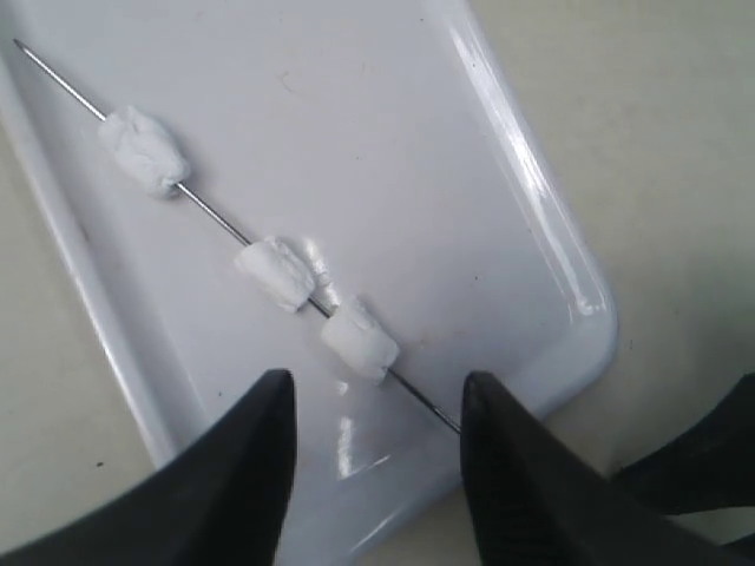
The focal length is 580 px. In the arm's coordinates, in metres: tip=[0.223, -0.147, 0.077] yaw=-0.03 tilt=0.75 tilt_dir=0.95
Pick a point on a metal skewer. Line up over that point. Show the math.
Metal skewer: pixel (21, 46)
Spot straight below the gripper: (267, 407)
Error right in the picture ≈ -0.081 m
Error up in the picture ≈ 0.110 m
Picture right, in the arm's axes = (cos(yaw), sin(yaw)) = (cos(-0.03), sin(-0.03)) = (1.000, -0.030)
Picture up, in the arm's axes = (-sin(yaw), cos(yaw)) = (0.030, 1.000)
Move = error right × picture right + error up × picture up = -0.081 × (1.000, -0.030) + 0.110 × (0.030, 1.000) = (-0.078, 0.112) m
Goal = tip + move = (0.223, -0.147) + (-0.078, 0.112) = (0.145, -0.035) m
Length of the move = √((-0.078)² + 0.112²) = 0.136 m
Already lined up (within 0.02 m)? 0.136 ≥ 0.02, so no
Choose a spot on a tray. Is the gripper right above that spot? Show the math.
Tray: pixel (355, 130)
Spot straight below the gripper: (267, 407)
Error right in the picture ≈ 0.033 m
Error up in the picture ≈ 0.107 m
Picture right, in the arm's axes = (cos(yaw), sin(yaw)) = (cos(-0.03), sin(-0.03)) = (1.000, -0.030)
Picture up, in the arm's axes = (-sin(yaw), cos(yaw)) = (0.030, 1.000)
Move = error right × picture right + error up × picture up = 0.033 × (1.000, -0.030) + 0.107 × (0.030, 1.000) = (0.036, 0.106) m
Goal = tip + move = (0.223, -0.147) + (0.036, 0.106) = (0.259, -0.041) m
Length of the move = √(0.036² + 0.106²) = 0.112 m
Lined up (within 0.02 m)? 0.112 ≥ 0.02, so no
